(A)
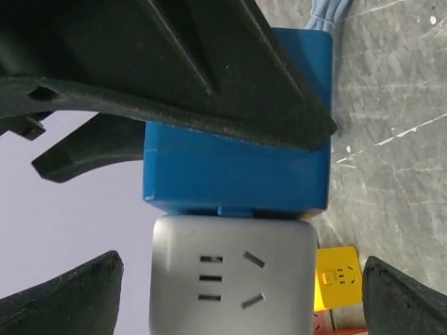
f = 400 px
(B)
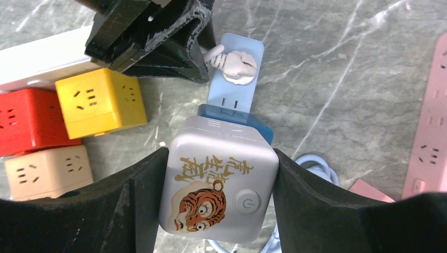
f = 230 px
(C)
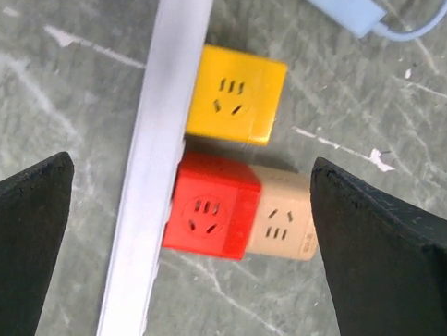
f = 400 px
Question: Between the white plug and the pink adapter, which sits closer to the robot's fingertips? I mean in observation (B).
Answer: the white plug

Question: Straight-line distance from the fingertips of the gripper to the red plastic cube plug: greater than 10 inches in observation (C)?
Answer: no

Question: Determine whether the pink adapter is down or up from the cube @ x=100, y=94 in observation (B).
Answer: down

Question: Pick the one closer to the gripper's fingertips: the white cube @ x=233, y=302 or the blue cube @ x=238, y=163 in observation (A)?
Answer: the white cube

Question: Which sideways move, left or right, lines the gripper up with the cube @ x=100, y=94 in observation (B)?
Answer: left

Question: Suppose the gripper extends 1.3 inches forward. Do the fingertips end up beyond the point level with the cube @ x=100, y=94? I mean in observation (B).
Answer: no

